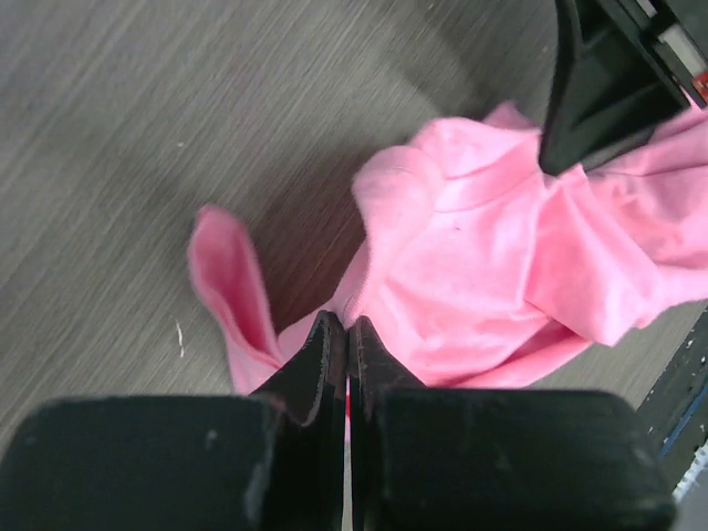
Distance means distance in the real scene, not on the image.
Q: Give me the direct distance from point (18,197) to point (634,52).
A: About 31.2 cm
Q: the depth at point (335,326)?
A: About 12.6 cm
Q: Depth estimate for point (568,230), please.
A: About 27.5 cm
